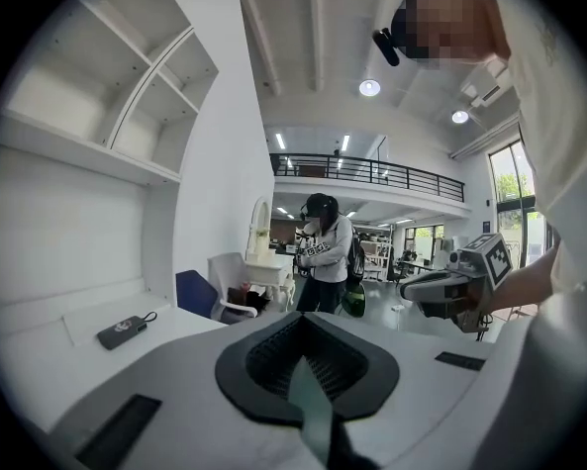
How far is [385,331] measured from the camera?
0.200 feet

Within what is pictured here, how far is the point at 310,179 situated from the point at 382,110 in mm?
3507

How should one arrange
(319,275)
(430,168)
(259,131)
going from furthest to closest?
(430,168), (259,131), (319,275)

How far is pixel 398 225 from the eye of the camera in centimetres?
512.7

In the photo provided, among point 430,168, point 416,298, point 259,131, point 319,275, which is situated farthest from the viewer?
point 430,168

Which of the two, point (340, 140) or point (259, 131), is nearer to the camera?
point (259, 131)

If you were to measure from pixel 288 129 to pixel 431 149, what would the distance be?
16.680ft

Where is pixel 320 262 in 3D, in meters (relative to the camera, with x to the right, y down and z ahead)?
(0.204, 0.213, 1.115)

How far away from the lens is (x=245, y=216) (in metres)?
1.675

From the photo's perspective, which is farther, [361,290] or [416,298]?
[361,290]

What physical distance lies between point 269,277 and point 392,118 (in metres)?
5.905

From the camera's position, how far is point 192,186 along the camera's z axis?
2.739 ft

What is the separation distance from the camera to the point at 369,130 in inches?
150.49

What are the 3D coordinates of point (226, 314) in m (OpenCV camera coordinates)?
(-0.561, 0.652, 1.096)

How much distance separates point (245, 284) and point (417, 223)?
6402 mm

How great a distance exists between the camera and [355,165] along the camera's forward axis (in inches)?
165.31

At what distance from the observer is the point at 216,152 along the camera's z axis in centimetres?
99.7

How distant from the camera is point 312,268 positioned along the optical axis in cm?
122.1

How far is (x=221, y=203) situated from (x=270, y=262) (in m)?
0.911

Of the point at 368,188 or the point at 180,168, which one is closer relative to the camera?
the point at 180,168

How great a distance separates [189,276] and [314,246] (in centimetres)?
92.2

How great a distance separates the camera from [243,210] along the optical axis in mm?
1581

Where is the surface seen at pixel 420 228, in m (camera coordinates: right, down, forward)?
(5.002, -0.278, 4.758)
